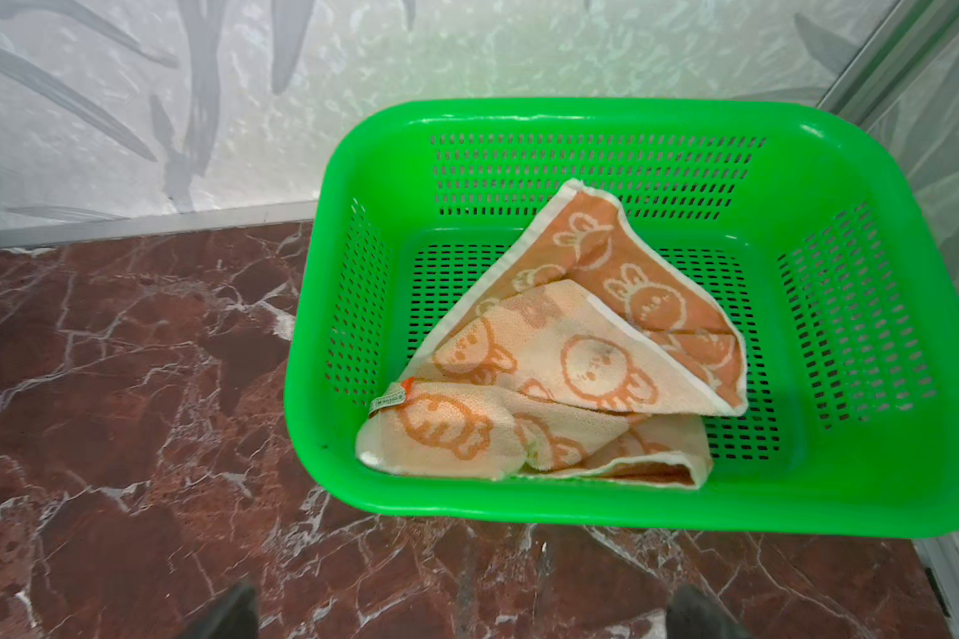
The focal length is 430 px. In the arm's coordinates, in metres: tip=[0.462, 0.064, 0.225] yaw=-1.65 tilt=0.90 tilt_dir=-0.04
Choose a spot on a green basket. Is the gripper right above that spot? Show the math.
Green basket: pixel (655, 508)
Going straight down, the gripper lands at: (469, 581)
Error right in the image ≈ 0.094 m
Error up in the image ≈ 0.032 m
Image right, in the arm's axes = (cos(yaw), sin(yaw)) = (cos(-1.65), sin(-1.65)) = (-0.079, -0.997)
Image up, in the arm's axes = (-sin(yaw), cos(yaw)) = (0.997, -0.079)
Move = error right × image right + error up × image up = 0.094 × (-0.079, -0.997) + 0.032 × (0.997, -0.079) = (0.024, -0.096) m
New position = tip + move = (0.462, 0.064) + (0.024, -0.096) = (0.486, -0.032) m
Length of the move = √(0.024² + (-0.096)²) = 0.099 m
Lined up (within 0.02 m)? 0.099 ≥ 0.02, so no
